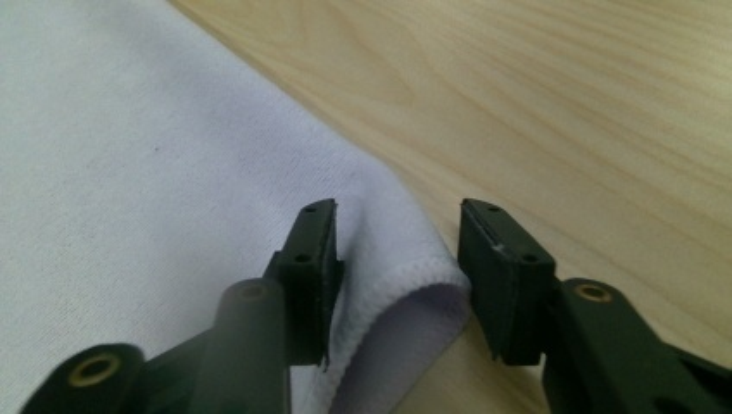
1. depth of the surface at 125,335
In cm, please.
10.1
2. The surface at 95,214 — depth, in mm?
130
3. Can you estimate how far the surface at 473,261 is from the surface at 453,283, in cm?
0.7
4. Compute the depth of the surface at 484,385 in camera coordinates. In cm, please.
10.0
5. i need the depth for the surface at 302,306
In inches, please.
2.8
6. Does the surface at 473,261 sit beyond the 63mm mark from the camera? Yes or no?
yes
